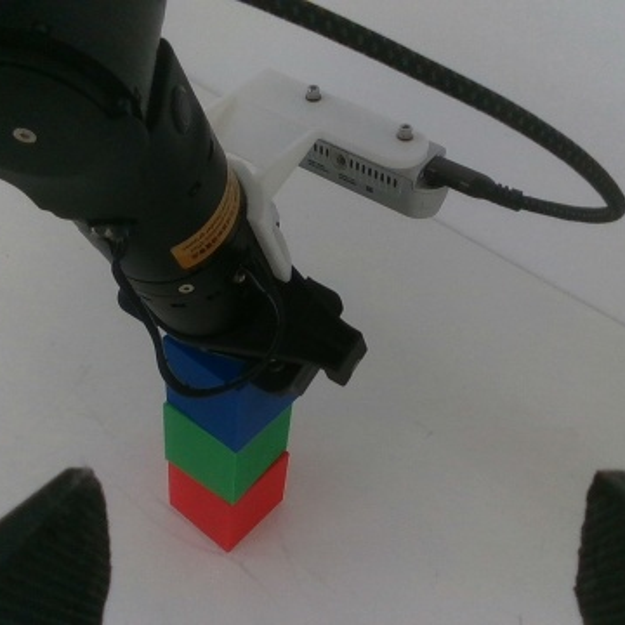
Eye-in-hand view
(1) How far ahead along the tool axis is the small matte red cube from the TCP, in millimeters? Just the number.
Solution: 287
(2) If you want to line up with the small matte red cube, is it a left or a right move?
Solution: left
